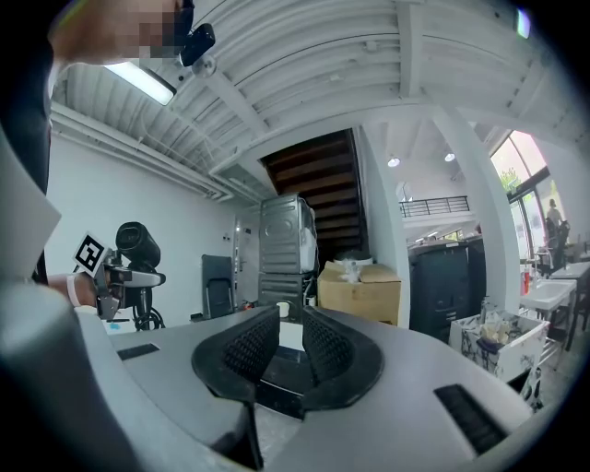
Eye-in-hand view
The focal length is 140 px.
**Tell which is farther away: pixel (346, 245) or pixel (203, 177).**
pixel (346, 245)

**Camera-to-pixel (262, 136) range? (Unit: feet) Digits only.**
4.7

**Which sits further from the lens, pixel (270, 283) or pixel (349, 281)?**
pixel (270, 283)

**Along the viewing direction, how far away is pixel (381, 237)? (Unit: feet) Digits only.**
4.7

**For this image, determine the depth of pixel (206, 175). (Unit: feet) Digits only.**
7.0

